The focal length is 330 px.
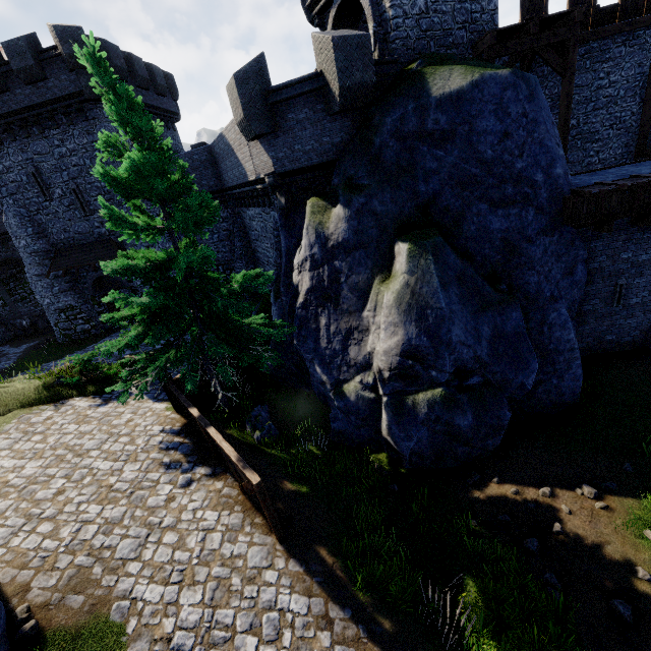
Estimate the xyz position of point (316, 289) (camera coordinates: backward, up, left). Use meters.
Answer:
(-11.09, 1.23, 0.29)

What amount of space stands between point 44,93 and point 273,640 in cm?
2719

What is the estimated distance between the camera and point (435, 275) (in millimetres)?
8828

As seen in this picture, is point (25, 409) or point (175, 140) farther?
point (175, 140)

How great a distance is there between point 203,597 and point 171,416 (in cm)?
580

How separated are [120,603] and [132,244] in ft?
69.2

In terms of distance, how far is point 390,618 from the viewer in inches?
242

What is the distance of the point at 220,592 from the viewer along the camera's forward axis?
6.31 m

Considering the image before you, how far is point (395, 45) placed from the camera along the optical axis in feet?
36.1

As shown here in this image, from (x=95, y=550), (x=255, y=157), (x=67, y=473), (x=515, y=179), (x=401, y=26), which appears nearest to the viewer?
(x=95, y=550)

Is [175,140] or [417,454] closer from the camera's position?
[417,454]

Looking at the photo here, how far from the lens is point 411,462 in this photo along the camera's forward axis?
9.43 m

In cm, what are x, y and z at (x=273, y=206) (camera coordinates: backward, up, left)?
(-1524, 555, 245)

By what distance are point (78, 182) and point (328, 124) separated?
1898cm

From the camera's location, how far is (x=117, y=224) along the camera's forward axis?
8703 millimetres

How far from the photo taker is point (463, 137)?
31.9 ft

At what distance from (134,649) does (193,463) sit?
3.81m

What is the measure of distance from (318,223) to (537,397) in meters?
8.78

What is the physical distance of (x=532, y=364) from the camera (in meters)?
9.29

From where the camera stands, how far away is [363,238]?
1020cm

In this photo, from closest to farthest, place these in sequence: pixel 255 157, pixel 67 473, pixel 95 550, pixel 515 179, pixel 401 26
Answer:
pixel 95 550 → pixel 67 473 → pixel 515 179 → pixel 401 26 → pixel 255 157

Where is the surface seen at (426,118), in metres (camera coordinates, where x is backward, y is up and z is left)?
(-10.01, 6.36, -3.11)

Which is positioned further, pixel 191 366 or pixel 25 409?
pixel 25 409
